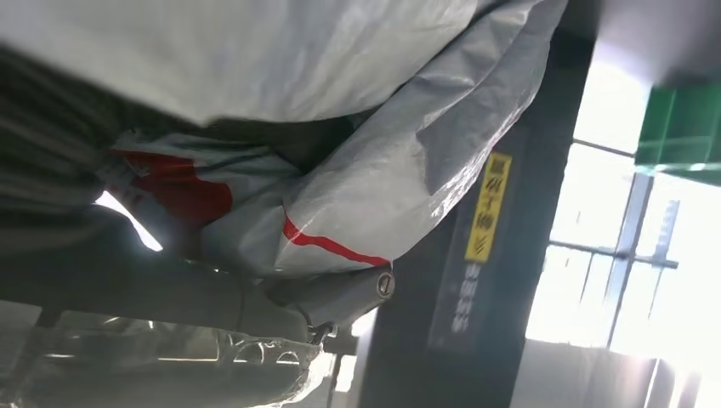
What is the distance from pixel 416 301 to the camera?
12.40 inches

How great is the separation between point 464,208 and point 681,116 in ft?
0.97

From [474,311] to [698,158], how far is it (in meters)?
0.29

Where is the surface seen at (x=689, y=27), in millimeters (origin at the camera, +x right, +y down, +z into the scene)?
(266, -146, 293)

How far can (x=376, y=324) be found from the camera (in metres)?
0.31

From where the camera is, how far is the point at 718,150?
362 millimetres

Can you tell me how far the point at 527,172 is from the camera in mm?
328

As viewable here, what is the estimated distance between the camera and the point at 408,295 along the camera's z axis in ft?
1.03

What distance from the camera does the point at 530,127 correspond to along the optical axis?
0.33 meters

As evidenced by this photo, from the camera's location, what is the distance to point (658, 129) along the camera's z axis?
0.43m

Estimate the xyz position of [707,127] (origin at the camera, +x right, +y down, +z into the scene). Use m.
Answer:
(0.361, -0.084, 0.375)

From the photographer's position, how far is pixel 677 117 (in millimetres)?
406

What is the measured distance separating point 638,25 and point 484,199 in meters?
0.19

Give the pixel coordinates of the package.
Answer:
(374, 178)

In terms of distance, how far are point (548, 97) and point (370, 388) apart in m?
0.30
